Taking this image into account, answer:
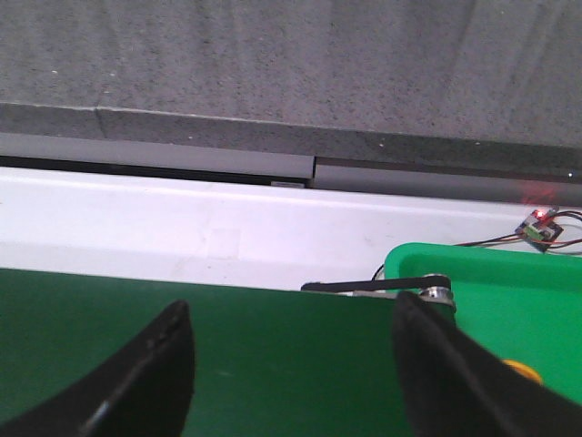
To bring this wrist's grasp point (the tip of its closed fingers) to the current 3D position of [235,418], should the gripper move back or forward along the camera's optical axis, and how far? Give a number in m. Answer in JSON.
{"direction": "forward", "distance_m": 0.170}

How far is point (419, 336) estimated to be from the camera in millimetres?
94

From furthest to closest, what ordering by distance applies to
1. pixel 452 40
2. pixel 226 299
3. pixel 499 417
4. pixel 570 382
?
pixel 452 40 → pixel 570 382 → pixel 226 299 → pixel 499 417

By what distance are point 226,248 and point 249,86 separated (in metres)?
0.18

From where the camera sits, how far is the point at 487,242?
482mm

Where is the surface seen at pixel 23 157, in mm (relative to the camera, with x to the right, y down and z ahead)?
(-300, -57, 512)

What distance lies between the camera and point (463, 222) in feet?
1.65

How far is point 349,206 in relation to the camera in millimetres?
511

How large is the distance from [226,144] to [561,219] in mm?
382

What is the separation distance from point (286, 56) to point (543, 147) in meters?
0.30

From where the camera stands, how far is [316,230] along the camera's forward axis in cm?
48.2

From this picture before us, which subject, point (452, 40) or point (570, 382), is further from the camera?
point (452, 40)

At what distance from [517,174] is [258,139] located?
29.0 cm

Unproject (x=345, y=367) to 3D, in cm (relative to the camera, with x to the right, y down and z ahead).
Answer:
(4.0, 11.1, 31.3)

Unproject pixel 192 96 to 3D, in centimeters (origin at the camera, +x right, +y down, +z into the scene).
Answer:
(-10.1, -11.7, 47.3)

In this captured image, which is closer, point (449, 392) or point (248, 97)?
point (449, 392)

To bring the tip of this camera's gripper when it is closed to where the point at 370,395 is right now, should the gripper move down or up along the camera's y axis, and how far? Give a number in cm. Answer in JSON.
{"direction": "down", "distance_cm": 9.3}

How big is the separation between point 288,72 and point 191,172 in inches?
6.42

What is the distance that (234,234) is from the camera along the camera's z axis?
47.0 cm

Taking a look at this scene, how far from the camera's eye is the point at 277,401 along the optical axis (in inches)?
11.61

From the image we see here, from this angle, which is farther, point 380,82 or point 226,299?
point 380,82

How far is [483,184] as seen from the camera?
51.4cm

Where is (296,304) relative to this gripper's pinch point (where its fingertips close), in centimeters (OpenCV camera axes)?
(0.4, 4.2, 22.6)

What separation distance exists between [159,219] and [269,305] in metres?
0.19

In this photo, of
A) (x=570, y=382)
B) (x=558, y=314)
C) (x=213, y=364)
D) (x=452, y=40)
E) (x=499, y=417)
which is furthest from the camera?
(x=452, y=40)

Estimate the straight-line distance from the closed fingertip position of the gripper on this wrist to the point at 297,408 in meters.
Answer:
0.20

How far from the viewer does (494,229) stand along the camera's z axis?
19.63 inches
